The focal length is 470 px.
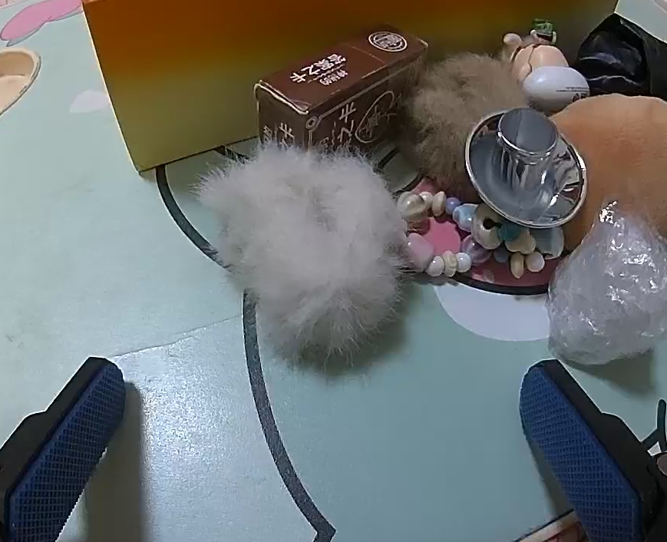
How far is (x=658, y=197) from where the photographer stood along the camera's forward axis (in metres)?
0.116

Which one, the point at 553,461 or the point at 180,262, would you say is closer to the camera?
the point at 553,461

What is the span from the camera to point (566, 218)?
116 mm

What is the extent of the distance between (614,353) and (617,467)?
52 mm

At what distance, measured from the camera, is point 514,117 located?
0.115m

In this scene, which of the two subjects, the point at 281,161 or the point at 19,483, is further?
the point at 281,161

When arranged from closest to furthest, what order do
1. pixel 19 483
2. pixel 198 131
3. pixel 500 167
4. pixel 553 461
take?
pixel 19 483
pixel 553 461
pixel 500 167
pixel 198 131

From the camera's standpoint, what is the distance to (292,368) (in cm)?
12.4

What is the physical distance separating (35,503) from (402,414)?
89 mm

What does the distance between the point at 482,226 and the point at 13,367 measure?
0.144 m

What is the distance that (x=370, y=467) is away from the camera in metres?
0.110

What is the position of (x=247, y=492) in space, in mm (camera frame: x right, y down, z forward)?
(-20, 53, 104)

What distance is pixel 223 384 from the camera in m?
0.120

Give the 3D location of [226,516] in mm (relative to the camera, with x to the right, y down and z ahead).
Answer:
(-25, 58, 100)

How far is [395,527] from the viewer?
100mm

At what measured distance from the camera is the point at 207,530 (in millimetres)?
98

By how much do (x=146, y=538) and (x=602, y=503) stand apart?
0.099m
